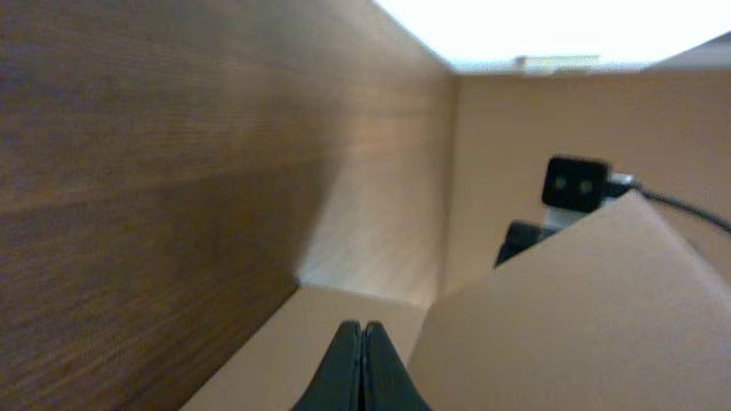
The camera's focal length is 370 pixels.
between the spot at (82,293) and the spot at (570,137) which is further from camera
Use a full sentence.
For the spot at (82,293) versus the spot at (570,137), the deeper object is the spot at (570,137).

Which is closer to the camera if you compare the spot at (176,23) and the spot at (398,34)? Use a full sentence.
For the spot at (176,23) versus the spot at (398,34), closer to the camera is the spot at (176,23).

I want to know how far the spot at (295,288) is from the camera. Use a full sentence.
The camera is separated from the spot at (295,288) by 0.278 m.

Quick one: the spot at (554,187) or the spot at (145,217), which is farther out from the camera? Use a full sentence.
Of the spot at (145,217) and the spot at (554,187), the camera is farther from the spot at (554,187).

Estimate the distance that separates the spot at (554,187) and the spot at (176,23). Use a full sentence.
The spot at (176,23) lies at a distance from the spot at (554,187) of about 0.276 m.

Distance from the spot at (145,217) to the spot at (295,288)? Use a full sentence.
The spot at (295,288) and the spot at (145,217) sit about 0.138 m from each other.

